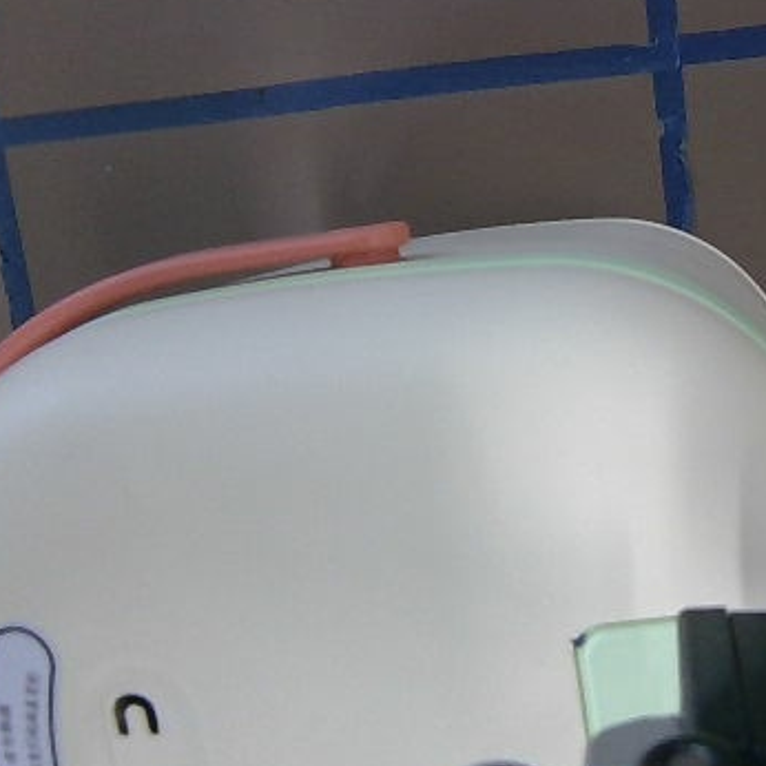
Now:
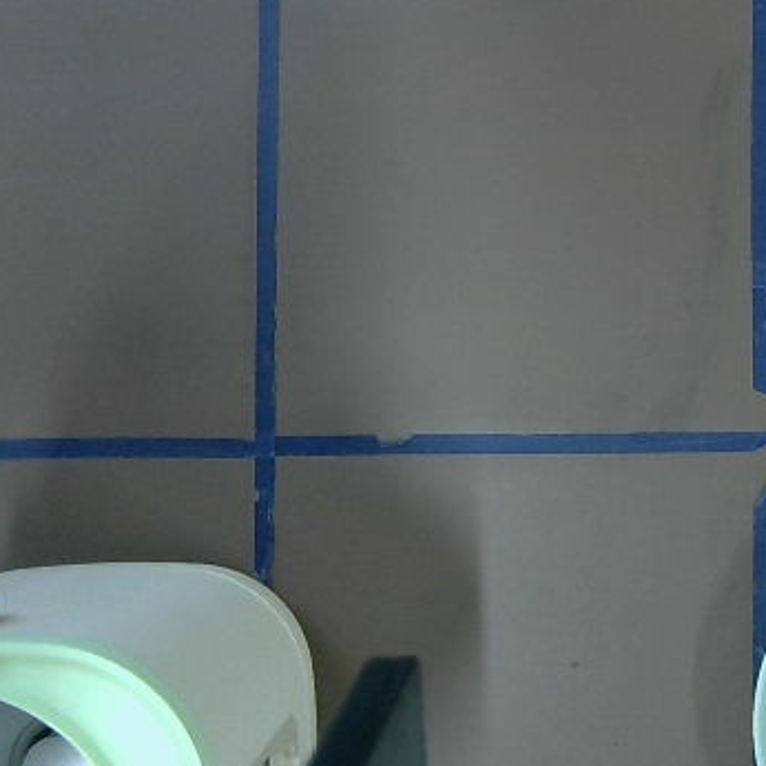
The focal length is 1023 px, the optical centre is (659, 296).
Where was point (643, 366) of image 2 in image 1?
out of view
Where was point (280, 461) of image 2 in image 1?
[689, 73]
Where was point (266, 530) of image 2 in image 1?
[679, 178]
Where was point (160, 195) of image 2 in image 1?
out of view
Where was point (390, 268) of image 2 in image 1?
out of view
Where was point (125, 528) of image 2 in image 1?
[479, 193]
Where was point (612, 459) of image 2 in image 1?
out of view
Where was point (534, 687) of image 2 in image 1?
out of view
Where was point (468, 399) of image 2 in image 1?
out of view
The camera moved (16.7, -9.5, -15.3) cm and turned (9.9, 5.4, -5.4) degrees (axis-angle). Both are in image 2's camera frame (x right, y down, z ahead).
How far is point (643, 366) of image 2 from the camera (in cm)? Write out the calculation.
In image 1: out of view, so can't triangulate
Estimated depth ≈ 50.3 cm
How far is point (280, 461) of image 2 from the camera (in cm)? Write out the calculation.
In image 1: (689, 73)
Lens distortion: small
With the camera's turn undone = (689, 73) rotated by (-9.9, -5.4, 5.4) degrees = (605, 252)
Parallax in x = 605 − 280 = 325 px
Pixels from centre = 605 − 659 = -54 px
Depth = (focal length × move right − pixels from centre × move ahead) ÷ parallax = (1023 × 16.7 − (-54) × (-15.3)) ÷ 325 = (17084.1 − 826.2) ÷ 325 = 16257.9 ÷ 325 = 50.0 cm
